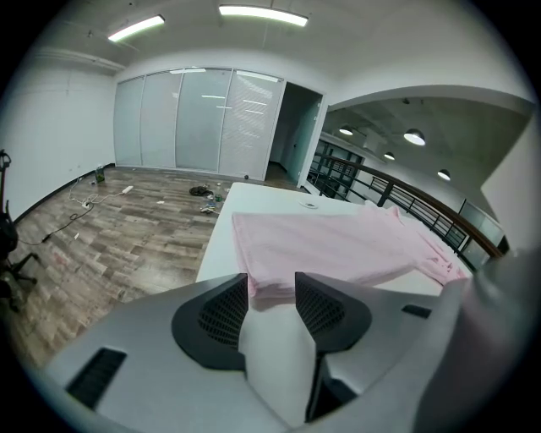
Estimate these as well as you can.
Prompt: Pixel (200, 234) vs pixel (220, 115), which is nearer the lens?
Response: Pretty sure it's pixel (200, 234).

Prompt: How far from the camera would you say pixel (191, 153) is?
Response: It's 244 cm away.

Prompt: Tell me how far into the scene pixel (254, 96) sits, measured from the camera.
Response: Roughly 204 cm from the viewpoint.

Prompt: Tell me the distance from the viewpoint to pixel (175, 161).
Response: It's about 244 cm away.

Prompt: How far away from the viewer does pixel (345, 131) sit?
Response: 392 cm or so.

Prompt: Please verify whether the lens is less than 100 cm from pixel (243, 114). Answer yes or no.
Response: no

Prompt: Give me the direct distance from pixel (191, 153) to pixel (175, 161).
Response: Best guess: 47 cm.

